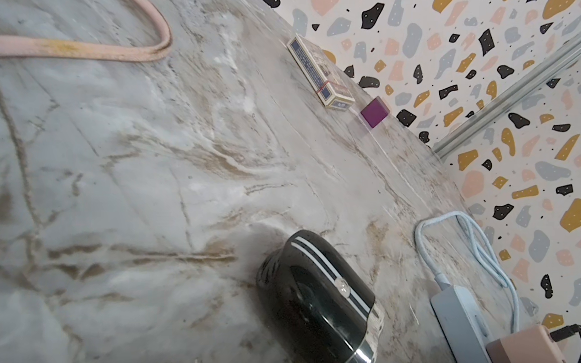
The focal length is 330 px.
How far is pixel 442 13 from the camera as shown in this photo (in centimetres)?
59.1

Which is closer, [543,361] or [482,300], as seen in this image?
[543,361]

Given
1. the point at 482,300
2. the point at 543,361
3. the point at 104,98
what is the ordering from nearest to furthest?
1. the point at 104,98
2. the point at 543,361
3. the point at 482,300

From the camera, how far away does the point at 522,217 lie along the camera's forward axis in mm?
691

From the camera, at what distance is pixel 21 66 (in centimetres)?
13.5

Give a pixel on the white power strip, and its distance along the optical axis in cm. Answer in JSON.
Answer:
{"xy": [466, 322], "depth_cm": 24.8}

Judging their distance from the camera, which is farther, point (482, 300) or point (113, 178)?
point (482, 300)

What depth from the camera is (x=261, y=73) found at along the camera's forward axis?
0.280 metres

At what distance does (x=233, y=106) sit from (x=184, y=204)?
0.093 metres

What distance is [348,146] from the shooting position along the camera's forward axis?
0.331 meters

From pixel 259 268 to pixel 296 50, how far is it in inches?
9.95

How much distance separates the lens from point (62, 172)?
12.1cm

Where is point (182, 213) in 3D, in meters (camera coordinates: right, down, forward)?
(-0.046, 0.014, 0.146)

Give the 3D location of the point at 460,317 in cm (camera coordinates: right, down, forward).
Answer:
(13.7, 10.3, 25.2)

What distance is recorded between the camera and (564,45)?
70.1cm

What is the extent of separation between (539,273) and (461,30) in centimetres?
47.2

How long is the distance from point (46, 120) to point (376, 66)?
59.3cm

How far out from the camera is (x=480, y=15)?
24.01 inches
